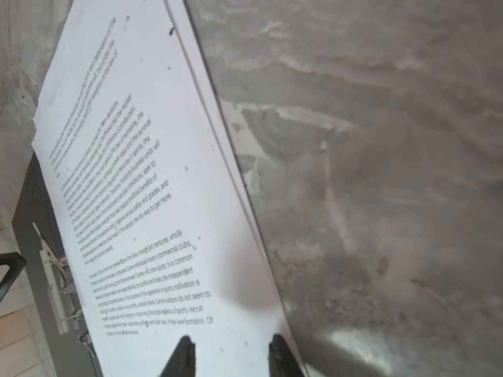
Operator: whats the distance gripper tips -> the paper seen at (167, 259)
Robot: Around 57 millimetres to the paper seen at (167, 259).
